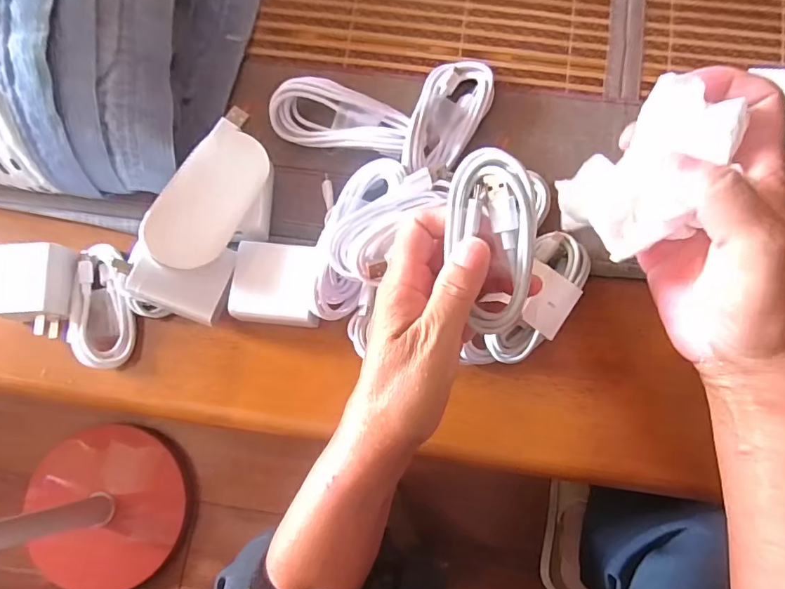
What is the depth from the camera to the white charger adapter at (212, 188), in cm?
31.9
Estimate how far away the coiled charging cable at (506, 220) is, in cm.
24.7
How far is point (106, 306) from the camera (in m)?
0.344
